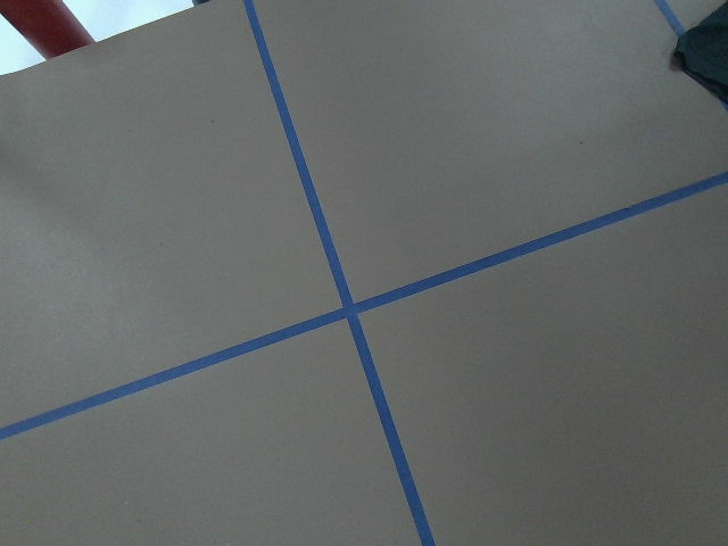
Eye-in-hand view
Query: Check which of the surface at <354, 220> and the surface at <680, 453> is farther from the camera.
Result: The surface at <354, 220>.
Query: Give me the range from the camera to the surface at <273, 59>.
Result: Approximately 56.5 centimetres.
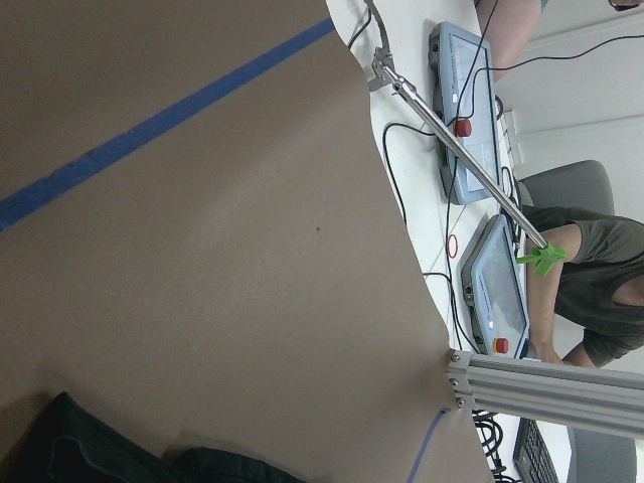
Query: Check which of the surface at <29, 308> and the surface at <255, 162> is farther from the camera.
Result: The surface at <255, 162>.
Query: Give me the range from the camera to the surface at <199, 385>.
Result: Approximately 26.3 centimetres.
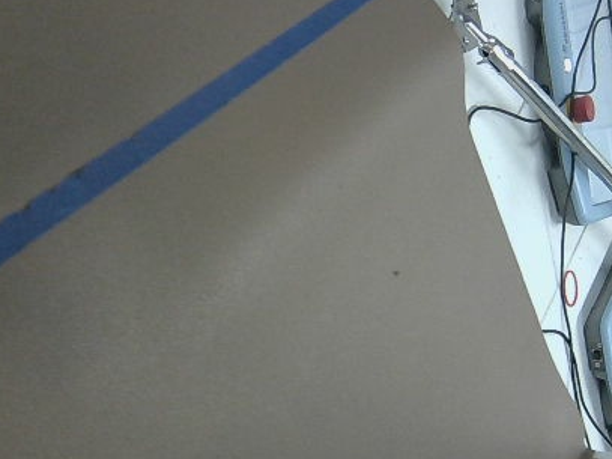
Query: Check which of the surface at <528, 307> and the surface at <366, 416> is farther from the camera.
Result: The surface at <528, 307>.
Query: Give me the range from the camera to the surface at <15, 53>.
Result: Approximately 21.1 centimetres.
